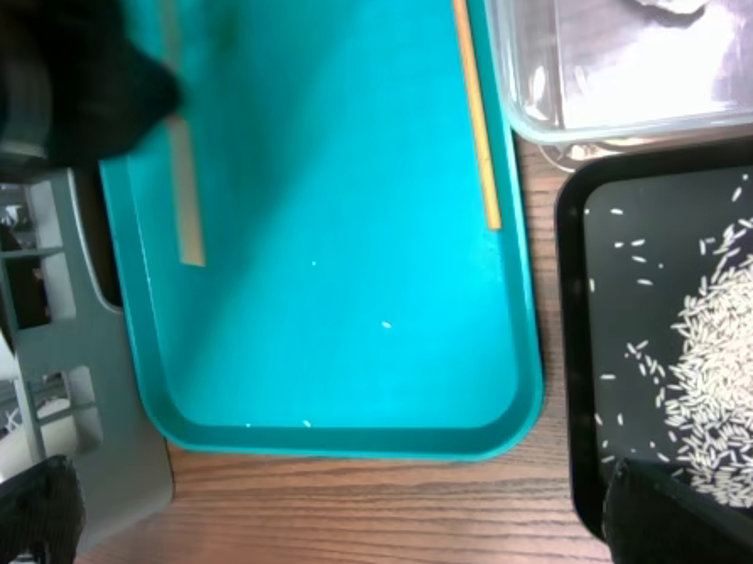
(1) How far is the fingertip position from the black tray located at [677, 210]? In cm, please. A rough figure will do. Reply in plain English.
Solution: Measured from the fingertips, the black tray is 24 centimetres away.
